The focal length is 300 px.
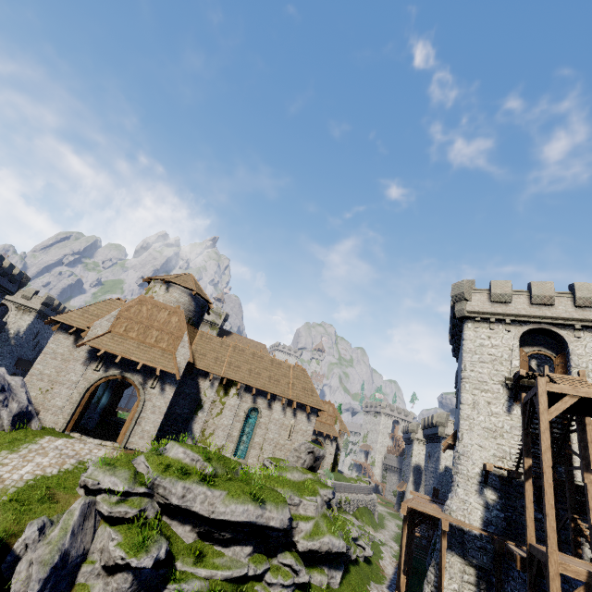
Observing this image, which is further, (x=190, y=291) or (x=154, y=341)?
(x=190, y=291)

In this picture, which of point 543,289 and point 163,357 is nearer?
point 163,357

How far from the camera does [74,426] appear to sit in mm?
17781

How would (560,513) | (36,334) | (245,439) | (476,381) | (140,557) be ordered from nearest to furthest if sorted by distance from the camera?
(140,557) < (560,513) < (476,381) < (245,439) < (36,334)

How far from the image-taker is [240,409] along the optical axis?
23.7 meters

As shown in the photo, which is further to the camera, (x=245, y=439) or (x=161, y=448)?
(x=245, y=439)

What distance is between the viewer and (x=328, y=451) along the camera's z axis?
43031mm

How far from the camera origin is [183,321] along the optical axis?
2127cm

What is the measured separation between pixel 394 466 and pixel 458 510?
2580 inches

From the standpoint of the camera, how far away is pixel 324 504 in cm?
1945

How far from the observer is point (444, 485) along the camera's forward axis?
40438 mm

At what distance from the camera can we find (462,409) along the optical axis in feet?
69.7

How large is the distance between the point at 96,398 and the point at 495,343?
32.3 m

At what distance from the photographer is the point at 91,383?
18.0 m

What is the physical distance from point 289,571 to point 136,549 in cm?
809

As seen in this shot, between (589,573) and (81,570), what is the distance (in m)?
17.0

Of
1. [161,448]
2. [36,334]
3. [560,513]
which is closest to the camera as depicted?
[161,448]

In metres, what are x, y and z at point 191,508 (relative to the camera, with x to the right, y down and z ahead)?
(-4.56, 9.21, 12.84)

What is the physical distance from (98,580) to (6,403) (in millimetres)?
10109

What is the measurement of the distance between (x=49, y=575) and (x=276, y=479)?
11255 millimetres

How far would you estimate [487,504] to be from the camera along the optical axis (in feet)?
58.4

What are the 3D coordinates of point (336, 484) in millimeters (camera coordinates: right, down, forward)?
(4545, 21264, 33438)

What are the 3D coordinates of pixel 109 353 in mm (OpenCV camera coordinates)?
(-12013, 3726, 19078)
